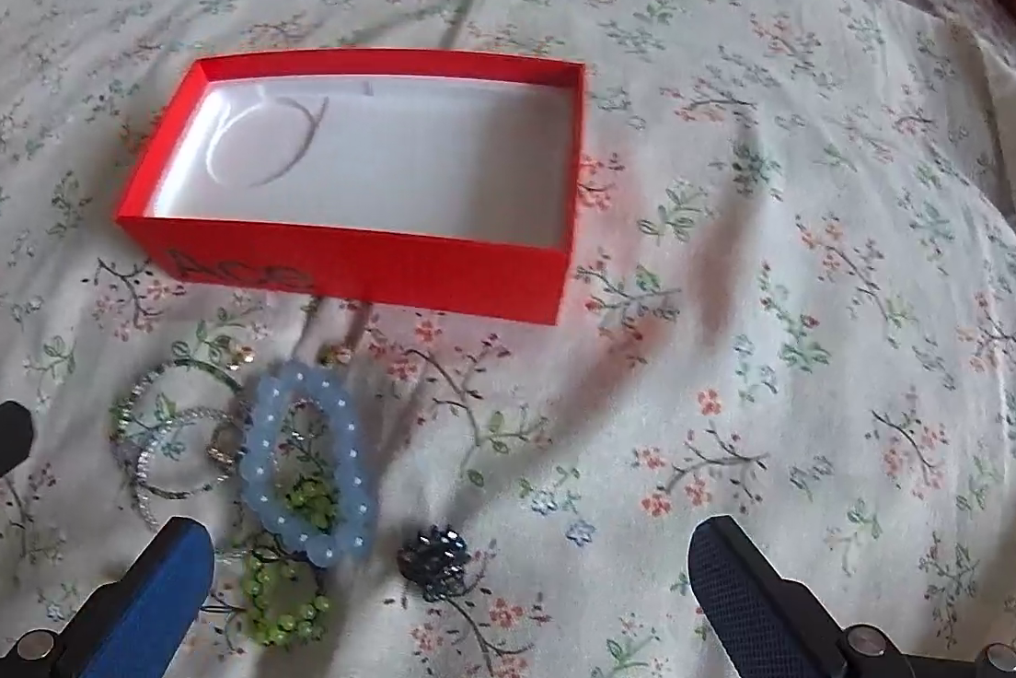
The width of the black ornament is 2.5cm.
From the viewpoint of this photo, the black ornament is 18.5cm away.
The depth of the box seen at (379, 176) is 21.4cm.
